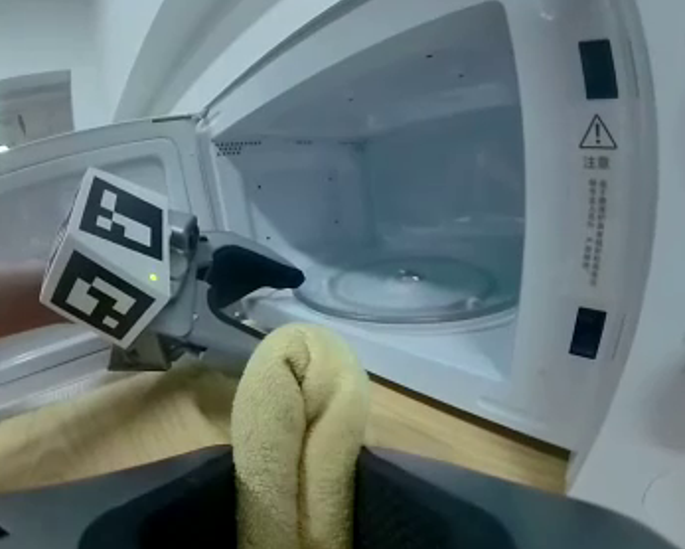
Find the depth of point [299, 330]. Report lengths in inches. Approximately 3.5 in.
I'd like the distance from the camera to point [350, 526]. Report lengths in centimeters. Approximately 7.8 cm.
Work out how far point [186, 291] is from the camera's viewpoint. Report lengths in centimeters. Approximately 18.5 cm.
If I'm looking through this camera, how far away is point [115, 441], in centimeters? Approximately 17.2 cm.
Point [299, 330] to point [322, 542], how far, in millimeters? Approximately 69 mm.
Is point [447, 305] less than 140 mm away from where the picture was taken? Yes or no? No.
